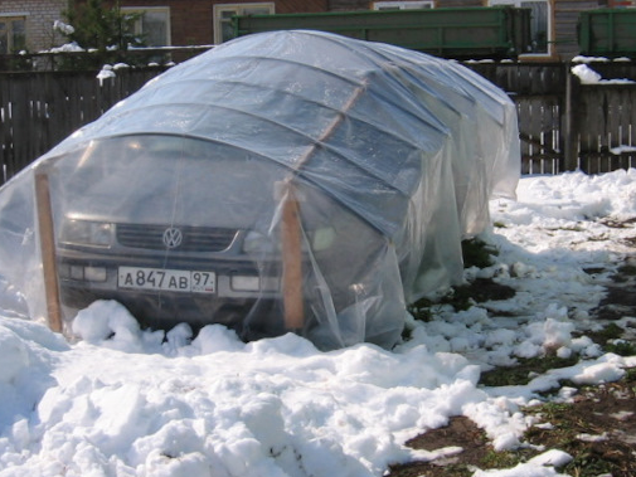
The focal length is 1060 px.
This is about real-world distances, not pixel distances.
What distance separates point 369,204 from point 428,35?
1502cm

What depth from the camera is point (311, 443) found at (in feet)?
14.5

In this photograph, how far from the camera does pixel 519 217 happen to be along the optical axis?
11098 mm

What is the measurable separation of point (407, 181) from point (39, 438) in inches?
122

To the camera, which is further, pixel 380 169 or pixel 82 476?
pixel 380 169

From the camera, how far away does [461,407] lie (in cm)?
516

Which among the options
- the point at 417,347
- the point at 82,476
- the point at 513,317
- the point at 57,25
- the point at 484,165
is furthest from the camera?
the point at 57,25

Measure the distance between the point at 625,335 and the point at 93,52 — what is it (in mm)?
18448

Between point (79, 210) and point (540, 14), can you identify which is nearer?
point (79, 210)

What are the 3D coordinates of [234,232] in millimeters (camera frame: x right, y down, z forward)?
(-461, -37, 5940)

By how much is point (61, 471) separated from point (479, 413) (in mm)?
2069

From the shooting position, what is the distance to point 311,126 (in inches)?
261

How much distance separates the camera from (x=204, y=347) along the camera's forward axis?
19.1ft

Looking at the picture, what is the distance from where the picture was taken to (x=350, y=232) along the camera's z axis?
590 centimetres

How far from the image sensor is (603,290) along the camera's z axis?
25.8 ft

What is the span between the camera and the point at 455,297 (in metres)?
7.72

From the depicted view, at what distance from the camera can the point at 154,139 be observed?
6239mm

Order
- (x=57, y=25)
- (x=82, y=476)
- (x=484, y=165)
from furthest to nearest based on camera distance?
1. (x=57, y=25)
2. (x=484, y=165)
3. (x=82, y=476)

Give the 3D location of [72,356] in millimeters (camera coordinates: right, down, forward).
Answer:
(-1194, 573, 5267)

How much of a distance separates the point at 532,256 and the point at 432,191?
7.54 ft

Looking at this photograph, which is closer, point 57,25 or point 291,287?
point 291,287

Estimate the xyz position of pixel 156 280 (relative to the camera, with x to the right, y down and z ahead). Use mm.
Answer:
(-909, 232, 6062)

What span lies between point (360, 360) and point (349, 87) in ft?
8.27
